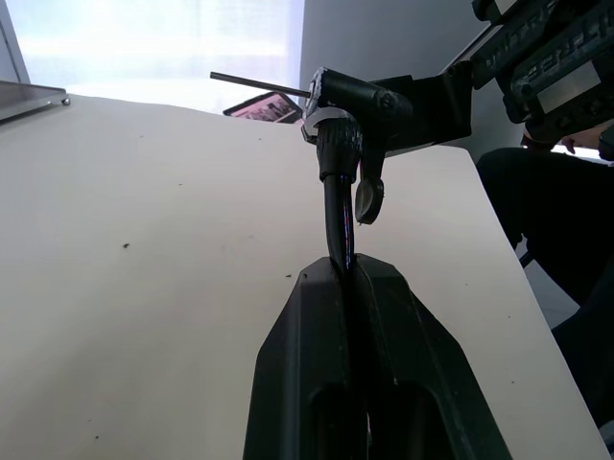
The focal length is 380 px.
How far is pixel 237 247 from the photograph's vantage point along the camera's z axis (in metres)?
0.29

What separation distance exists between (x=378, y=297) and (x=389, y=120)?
6.3cm

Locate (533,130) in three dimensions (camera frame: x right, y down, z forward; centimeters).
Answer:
(7.8, -3.4, 13.1)

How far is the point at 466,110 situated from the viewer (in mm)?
144

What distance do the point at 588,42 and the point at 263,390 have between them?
0.13 meters

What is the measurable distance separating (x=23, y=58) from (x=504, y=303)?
102.5cm

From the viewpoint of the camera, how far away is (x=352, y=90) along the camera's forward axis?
0.361 feet

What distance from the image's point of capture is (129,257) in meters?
0.27

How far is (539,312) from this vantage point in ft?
0.85

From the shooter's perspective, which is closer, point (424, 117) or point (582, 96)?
point (582, 96)

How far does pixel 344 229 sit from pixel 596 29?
93mm

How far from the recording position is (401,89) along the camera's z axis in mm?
140

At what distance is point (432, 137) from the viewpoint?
14.7 centimetres

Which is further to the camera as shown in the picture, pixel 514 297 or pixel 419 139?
pixel 514 297

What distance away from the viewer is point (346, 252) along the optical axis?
0.10 m

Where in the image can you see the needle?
(257, 85)

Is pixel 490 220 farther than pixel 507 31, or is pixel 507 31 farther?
pixel 490 220

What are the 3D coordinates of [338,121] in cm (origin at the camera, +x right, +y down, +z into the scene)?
(0.8, -3.1, 10.8)
